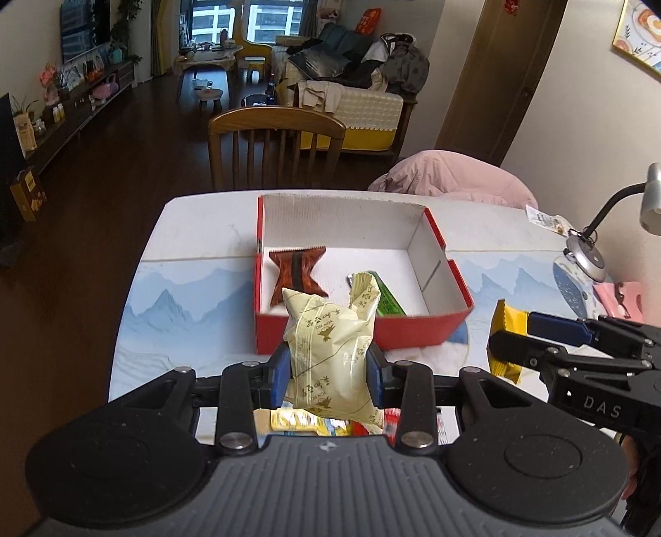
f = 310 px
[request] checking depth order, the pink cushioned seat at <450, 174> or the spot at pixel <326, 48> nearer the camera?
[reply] It's the pink cushioned seat at <450, 174>.
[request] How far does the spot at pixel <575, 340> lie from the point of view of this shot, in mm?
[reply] Approximately 172 millimeters.
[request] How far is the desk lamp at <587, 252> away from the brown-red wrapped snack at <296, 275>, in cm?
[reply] The distance is about 87.4 centimeters.
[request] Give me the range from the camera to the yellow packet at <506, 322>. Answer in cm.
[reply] The depth is 17.9 centimeters.
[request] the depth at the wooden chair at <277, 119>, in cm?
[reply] I'd estimate 91.0 centimeters.
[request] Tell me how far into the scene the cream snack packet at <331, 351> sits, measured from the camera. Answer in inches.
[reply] 5.2 inches, roughly.
